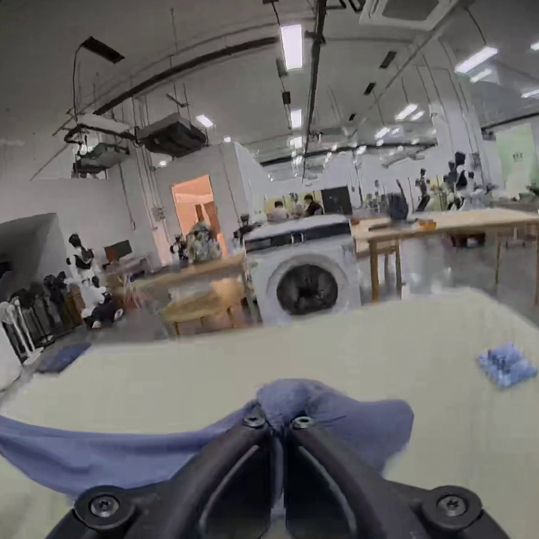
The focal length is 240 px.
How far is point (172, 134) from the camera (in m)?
4.172
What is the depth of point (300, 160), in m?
7.590
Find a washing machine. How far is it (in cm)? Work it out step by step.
Position in the image: (301, 264)
Opposite edges: (251, 278), (355, 259)
Span in pixels = √((355 − 251)² + (278 − 259)²) = 106 px
True span ≈ 58.5 cm
Depth = focal length × true span / span in pixels = 240 × 58.5 / 106 = 132.5 cm
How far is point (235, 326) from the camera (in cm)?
169.4
